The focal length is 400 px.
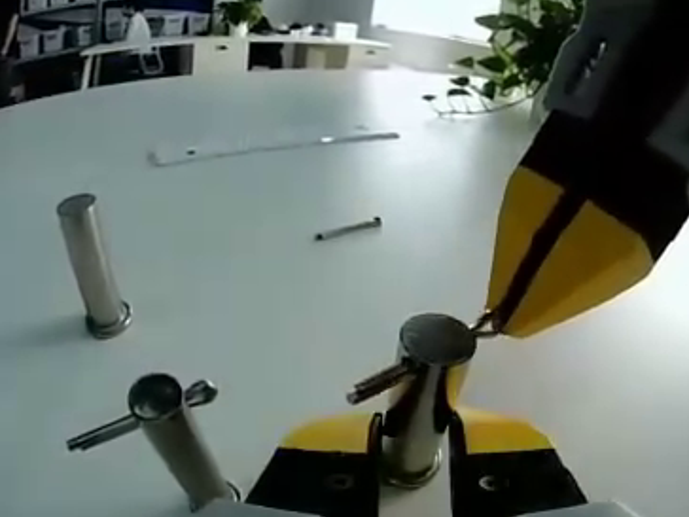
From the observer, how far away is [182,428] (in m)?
0.078

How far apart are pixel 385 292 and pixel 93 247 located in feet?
0.490

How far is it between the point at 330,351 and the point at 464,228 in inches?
6.25

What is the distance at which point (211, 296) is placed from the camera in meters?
0.203

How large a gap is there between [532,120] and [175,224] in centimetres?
68.3

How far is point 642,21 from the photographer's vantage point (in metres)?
0.081

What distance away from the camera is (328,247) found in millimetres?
252

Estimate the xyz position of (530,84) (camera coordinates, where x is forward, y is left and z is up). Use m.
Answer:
(0.635, -0.338, 0.324)

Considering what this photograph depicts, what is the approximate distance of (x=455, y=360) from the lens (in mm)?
95

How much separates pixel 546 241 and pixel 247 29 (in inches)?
134.52

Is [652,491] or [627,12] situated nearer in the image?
[627,12]

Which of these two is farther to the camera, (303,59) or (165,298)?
(303,59)

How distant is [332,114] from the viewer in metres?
0.548

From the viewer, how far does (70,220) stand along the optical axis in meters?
0.137

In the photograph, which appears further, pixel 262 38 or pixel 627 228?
pixel 262 38

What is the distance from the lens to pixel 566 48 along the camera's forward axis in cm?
10.6

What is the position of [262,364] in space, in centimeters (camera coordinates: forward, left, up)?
(16.8, 3.7, -4.6)
